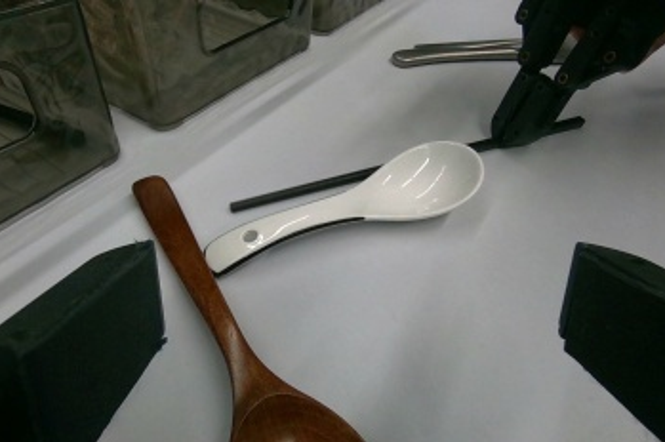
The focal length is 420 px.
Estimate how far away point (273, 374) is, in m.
0.130
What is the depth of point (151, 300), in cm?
8.1
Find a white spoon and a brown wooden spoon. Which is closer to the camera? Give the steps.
White spoon: at (431, 176), depth ≈ 20.3 cm
Brown wooden spoon: at (286, 425), depth ≈ 11.9 cm
Comparison: 11.9 < 20.3
Closer to the camera: brown wooden spoon
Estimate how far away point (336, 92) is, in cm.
27.3
